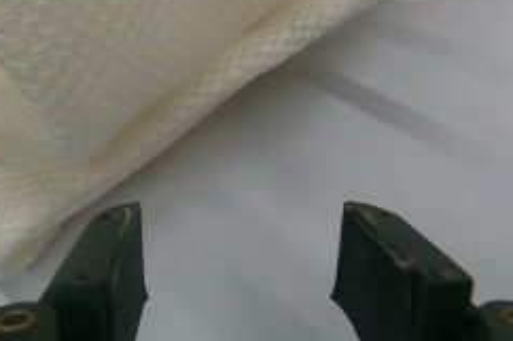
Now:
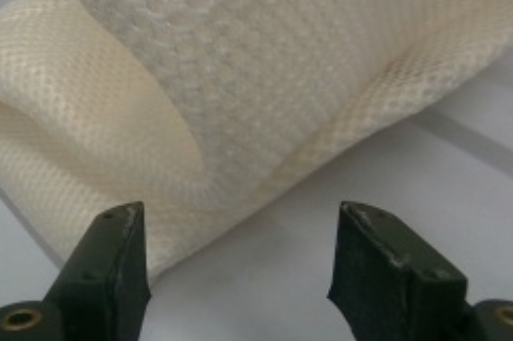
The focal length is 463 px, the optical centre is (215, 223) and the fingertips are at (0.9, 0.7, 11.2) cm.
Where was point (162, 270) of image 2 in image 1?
[45, 230]
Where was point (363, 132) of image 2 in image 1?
[230, 84]
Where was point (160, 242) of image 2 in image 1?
[36, 202]
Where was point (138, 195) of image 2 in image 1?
[18, 160]
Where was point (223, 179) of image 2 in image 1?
[70, 145]
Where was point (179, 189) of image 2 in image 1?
[47, 151]
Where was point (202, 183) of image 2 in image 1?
[52, 149]
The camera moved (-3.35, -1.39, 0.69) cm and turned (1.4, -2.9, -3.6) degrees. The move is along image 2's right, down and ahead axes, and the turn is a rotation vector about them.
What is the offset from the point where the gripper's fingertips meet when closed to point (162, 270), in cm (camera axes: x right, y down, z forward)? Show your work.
Same point in image 1: (45, 230)
Lens distortion: small
Corrected for the turn = (45, 230) rotated by (-1.4, 2.9, 3.6) degrees = (71, 231)
Disparity in x = 71 - 162 = -91 px
Pixels from centre = 71 - 215 = -144 px
Depth = (focal length * move right - pixels from centre * move ahead) / disparity = (463 * (-3.35) - (-144) * 0.69) / (-91) = (-1551.05 - (-99.36)) / (-91) = -1451.69 / (-91) = 16.0 cm
Right of the camera = (x - centre x) * depth / focal length = (162 - 215) * 16.0 / 463 = -1.8 cm
Down from the camera = (y - centre y) * depth / focal length = (270 - 223) * 16.0 / 463 = 1.6 cm
From the fingertips = (right, down, depth) - fingertips = (-1.8, 1.6, 16.0) - (0.9, 0.7, 11.2) = (-2.7, 0.9, 4.8) cm
Would closing now pinch that exact spot? no
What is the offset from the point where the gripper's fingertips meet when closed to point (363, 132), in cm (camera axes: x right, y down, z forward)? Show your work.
Same point in image 1: (230, 84)
Lens distortion: small
Corrected for the turn = (230, 84) rotated by (-1.4, 2.9, 3.6) degrees = (262, 98)
Disparity in x = 262 - 363 = -101 px
Pixels from centre = 262 - 215 = 47 px
Depth = (focal length * move right - pixels from centre * move ahead) / disparity = (463 * (-3.35) - 47 * 0.69) / (-101) = (-1551.05 - 32.43) / (-101) = -1583.48 / (-101) = 15.7 cm
Right of the camera = (x - centre x) * depth / focal length = (363 - 215) * 15.7 / 463 = 5.0 cm
Down from the camera = (y - centre y) * depth / focal length = (132 - 223) * 15.7 / 463 = -3.1 cm
From the fingertips = (right, down, depth) - fingertips = (5.0, -3.1, 15.7) - (0.9, 0.7, 11.2) = (4.1, -3.8, 4.5) cm
Would closing now pinch that exact spot? no
